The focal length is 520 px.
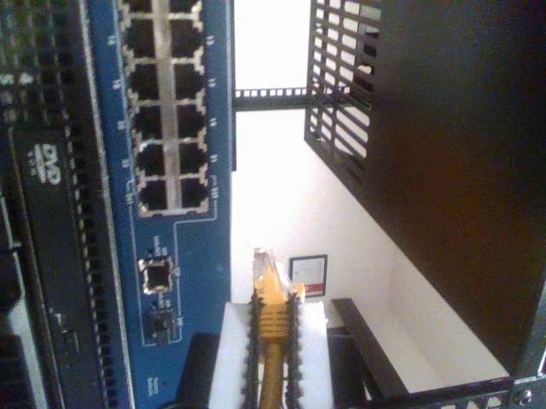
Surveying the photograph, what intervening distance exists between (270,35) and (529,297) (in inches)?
103.97

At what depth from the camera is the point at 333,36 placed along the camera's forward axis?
1.746 ft

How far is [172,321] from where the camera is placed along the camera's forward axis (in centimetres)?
21.7

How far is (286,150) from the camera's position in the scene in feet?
12.816

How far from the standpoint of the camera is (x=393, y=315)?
4794mm

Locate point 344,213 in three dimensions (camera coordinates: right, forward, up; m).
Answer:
(0.545, 4.365, -0.091)

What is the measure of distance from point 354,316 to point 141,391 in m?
4.724

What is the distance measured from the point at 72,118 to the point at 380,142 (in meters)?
0.304

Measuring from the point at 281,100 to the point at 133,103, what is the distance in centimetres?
76.6

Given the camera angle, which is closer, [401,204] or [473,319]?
[473,319]

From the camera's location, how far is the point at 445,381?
4.022 metres

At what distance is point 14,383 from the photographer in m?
0.195

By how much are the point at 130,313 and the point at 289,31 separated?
8.872 feet

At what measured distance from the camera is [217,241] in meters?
0.207

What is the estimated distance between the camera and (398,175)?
1.312 ft

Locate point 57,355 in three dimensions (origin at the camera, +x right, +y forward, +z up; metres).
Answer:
(-0.084, 0.198, -0.058)

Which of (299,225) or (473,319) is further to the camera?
(299,225)

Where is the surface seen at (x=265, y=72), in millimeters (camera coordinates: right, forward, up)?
(-74, 2827, 706)

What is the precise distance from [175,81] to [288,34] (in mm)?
2707

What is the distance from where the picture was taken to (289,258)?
14.648 feet

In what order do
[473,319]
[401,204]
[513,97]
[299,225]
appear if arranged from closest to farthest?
[513,97] < [473,319] < [401,204] < [299,225]

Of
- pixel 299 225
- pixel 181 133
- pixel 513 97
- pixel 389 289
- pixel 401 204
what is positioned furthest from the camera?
pixel 389 289

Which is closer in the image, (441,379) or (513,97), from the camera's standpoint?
(513,97)
